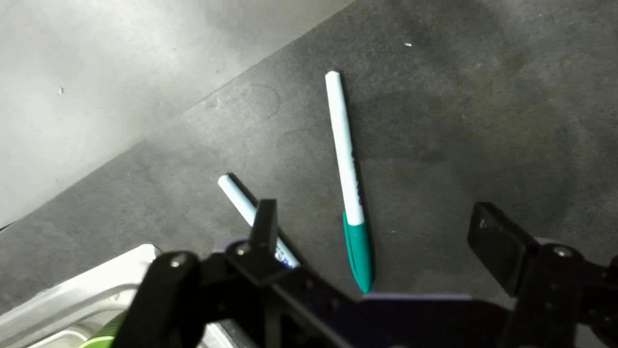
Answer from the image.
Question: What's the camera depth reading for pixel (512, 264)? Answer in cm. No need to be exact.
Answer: 13 centimeters

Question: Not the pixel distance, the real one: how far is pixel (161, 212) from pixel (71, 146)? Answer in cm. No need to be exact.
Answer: 127 centimeters

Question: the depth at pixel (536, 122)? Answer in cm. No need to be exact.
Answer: 20 centimeters

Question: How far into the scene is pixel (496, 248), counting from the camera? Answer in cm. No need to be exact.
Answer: 14 centimeters

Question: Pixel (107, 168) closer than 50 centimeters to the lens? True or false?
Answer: true

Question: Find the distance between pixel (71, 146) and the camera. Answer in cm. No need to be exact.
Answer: 127 centimeters

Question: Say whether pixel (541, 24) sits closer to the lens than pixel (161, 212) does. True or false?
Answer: true

